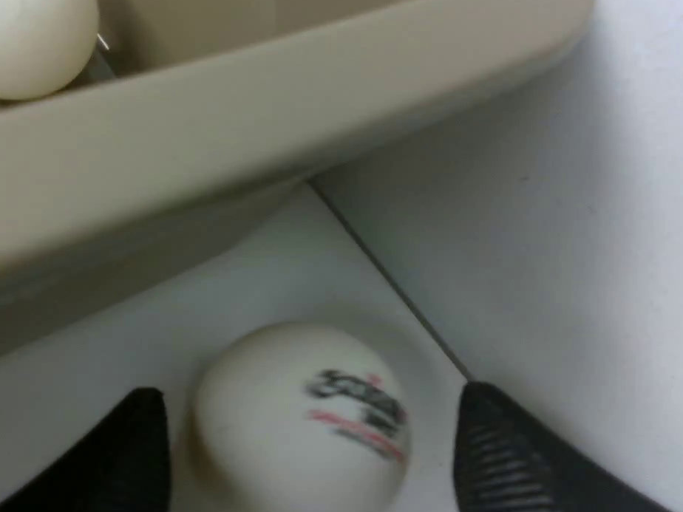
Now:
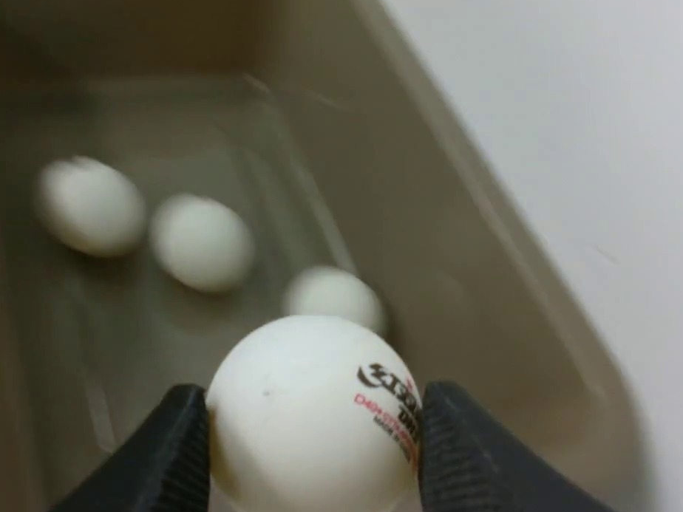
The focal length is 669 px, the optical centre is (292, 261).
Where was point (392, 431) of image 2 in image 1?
moved
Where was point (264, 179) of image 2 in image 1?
out of view
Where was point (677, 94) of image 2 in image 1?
out of view
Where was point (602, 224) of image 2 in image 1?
out of view
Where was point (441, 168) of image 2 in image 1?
out of view
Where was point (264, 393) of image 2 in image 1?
moved
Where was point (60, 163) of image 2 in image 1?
out of view
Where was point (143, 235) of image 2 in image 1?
out of view
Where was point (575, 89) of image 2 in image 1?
out of view
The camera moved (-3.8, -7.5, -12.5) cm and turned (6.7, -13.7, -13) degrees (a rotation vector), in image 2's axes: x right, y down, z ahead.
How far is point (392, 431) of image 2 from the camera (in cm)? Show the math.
Same point in image 1: it moved, so can't triangulate
Depth by eye: about 10.4 cm
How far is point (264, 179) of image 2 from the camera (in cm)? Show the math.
Same point in image 1: out of view, so can't triangulate
Depth by eye: about 36.5 cm
